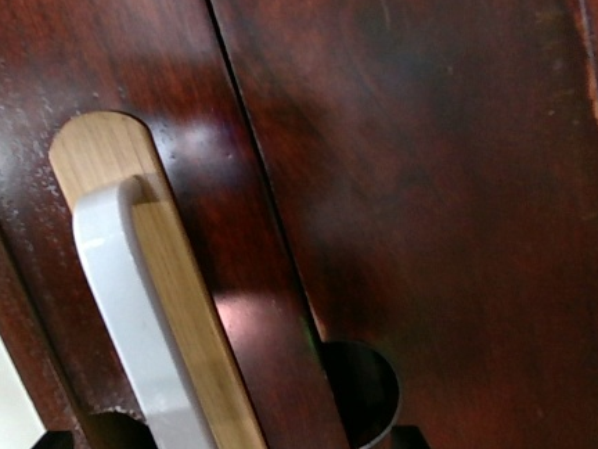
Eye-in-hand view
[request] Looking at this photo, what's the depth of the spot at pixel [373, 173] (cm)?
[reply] Estimated at 16.0 centimeters.
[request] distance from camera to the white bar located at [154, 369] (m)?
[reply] It's roughly 0.135 meters from the lens.
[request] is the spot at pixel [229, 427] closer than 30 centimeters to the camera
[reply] yes
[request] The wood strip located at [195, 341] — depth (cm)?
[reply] I'd estimate 15.9 centimeters.
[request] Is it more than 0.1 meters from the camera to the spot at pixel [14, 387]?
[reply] yes
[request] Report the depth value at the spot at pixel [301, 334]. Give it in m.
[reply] Roughly 0.170 meters from the viewpoint.
